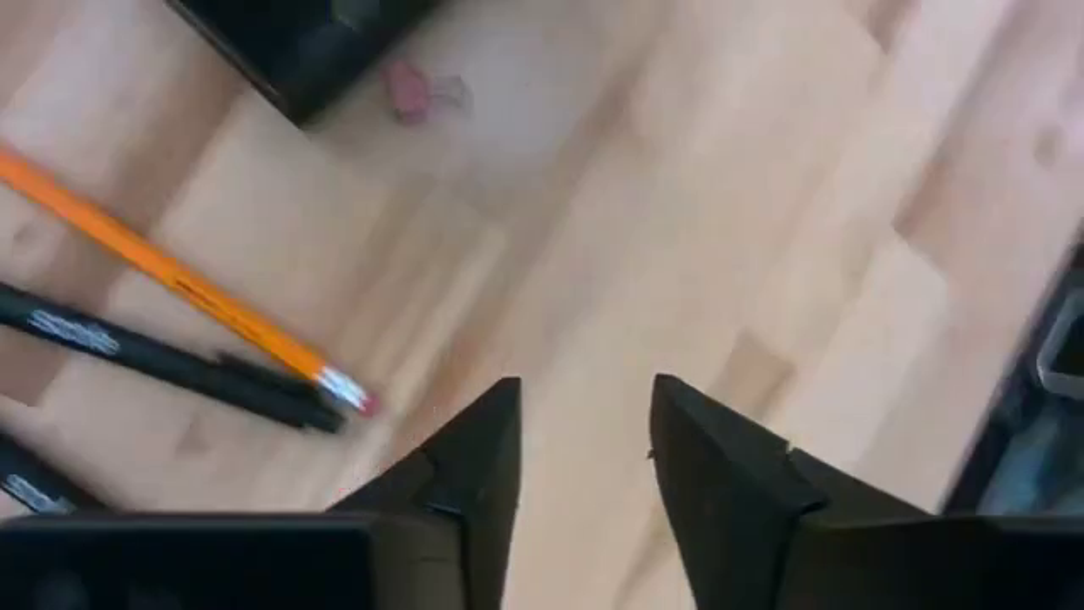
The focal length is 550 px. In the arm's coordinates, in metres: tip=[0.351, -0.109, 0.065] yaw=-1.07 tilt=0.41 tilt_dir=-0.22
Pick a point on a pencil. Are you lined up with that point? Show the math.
Pencil: at (55, 200)
Going straight down, the gripper lands at: (512, 356)
Offset right in the picture ≈ -0.126 m
Offset up in the picture ≈ 0.047 m
Picture right, in the arm's axes = (cos(yaw), sin(yaw)) = (cos(-1.07), sin(-1.07)) = (0.480, -0.877)
Picture up, in the arm's axes = (-sin(yaw), cos(yaw)) = (0.877, 0.480)
Move = offset right × picture right + offset up × picture up = -0.126 × (0.480, -0.877) + 0.047 × (0.877, 0.480) = (-0.019, 0.133) m
Target = tip + move = (0.351, -0.109) + (-0.019, 0.133) = (0.332, 0.024) m
Distance to move = √((-0.019)² + 0.133²) = 0.134 m
Lined up (within 0.02 m)? 0.134 ≥ 0.02, so no
